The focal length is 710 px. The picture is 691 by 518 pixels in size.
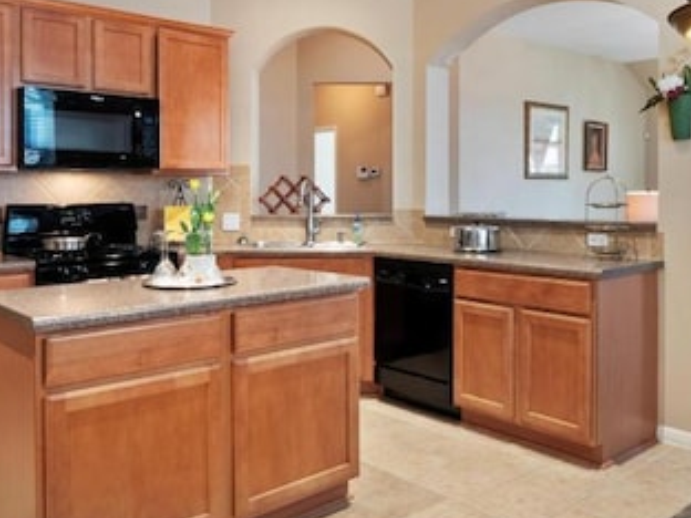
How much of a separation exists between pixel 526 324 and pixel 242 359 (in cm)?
163

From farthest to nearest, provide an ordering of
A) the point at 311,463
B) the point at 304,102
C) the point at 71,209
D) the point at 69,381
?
the point at 304,102 > the point at 71,209 > the point at 311,463 > the point at 69,381

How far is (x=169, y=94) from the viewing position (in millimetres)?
4617

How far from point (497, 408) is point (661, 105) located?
1.80 meters

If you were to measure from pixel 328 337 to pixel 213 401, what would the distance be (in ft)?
1.80

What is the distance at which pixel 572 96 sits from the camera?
854cm

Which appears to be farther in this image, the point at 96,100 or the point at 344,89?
the point at 344,89

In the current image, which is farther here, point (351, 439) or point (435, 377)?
point (435, 377)

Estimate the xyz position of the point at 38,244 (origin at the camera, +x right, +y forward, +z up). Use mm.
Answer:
(-1787, 4233, 98)

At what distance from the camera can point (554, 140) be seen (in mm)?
8292

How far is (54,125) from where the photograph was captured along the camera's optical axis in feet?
13.5

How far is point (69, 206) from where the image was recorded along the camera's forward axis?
14.8ft

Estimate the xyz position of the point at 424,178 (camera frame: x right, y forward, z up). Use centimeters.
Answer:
(55, 485, 57)

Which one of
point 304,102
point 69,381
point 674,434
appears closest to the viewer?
point 69,381

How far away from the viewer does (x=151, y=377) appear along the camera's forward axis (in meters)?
2.40

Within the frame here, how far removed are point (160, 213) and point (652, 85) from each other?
10.7 feet

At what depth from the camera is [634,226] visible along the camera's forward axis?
12.3ft

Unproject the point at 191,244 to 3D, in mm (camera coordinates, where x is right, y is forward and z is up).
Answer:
(-574, 2695, 62)

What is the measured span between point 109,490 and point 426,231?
9.72 feet

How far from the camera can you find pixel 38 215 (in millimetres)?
4333

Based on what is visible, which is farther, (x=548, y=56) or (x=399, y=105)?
(x=548, y=56)

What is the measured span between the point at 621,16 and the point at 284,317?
18.9 ft

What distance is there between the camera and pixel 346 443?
9.84ft
